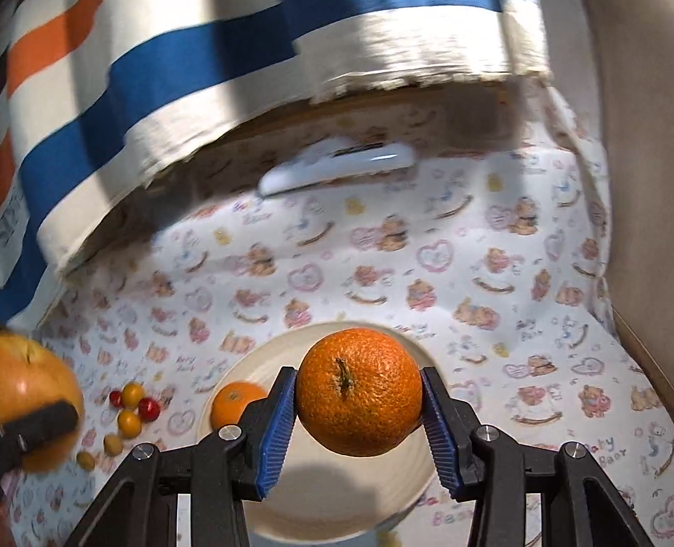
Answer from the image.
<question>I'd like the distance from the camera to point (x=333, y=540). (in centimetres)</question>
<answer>11.6 cm.</answer>
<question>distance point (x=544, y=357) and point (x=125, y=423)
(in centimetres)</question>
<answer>42.2 cm.</answer>
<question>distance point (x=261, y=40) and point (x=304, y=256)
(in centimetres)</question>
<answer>22.4 cm.</answer>
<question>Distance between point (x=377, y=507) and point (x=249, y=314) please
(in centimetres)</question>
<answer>24.3 cm.</answer>
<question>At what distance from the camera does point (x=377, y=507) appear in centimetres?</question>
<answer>14.4 cm.</answer>
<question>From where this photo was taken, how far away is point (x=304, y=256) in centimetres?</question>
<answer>29.6 cm.</answer>
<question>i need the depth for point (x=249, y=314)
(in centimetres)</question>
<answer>33.2 cm.</answer>
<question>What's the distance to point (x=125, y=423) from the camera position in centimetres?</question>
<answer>22.6 cm.</answer>
